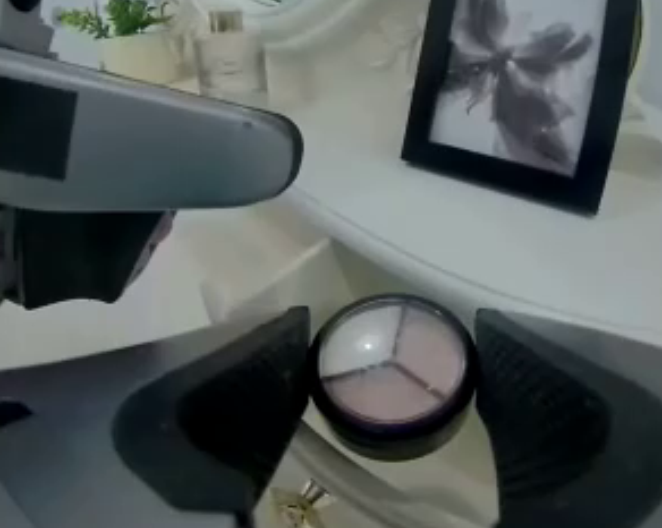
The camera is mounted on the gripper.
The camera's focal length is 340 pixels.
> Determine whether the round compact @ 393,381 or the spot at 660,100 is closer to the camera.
round compact @ 393,381
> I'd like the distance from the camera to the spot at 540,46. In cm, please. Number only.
12.5
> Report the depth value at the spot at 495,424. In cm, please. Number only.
9.1
